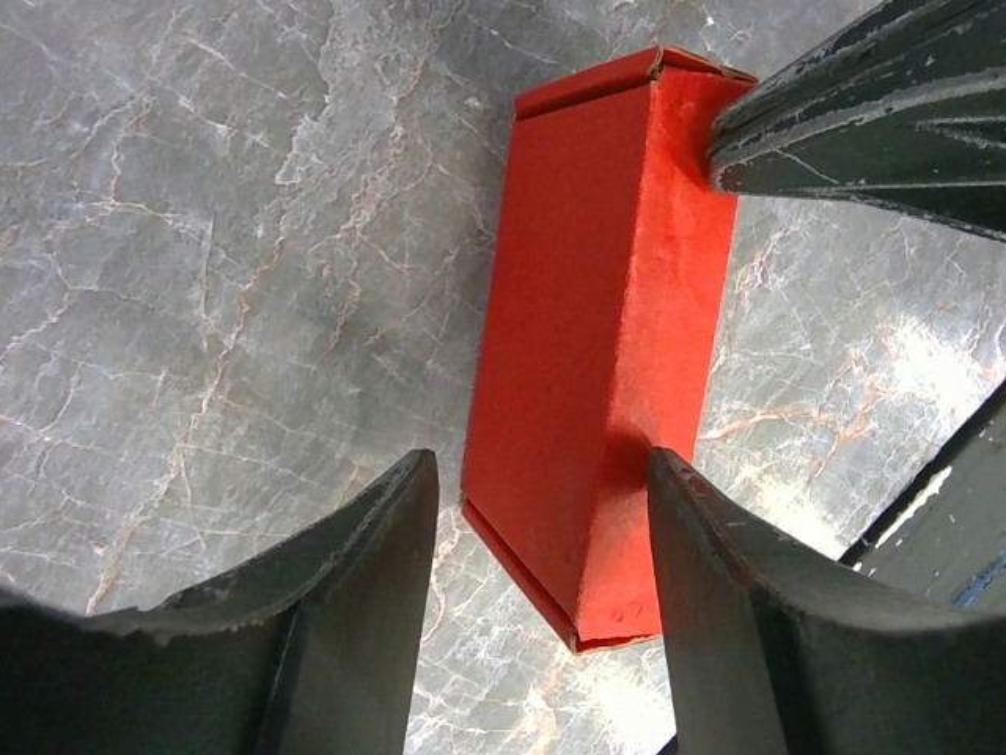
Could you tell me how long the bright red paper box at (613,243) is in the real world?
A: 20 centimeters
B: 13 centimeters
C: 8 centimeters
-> B: 13 centimeters
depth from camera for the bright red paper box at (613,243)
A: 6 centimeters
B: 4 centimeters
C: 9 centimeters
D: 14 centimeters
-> D: 14 centimeters
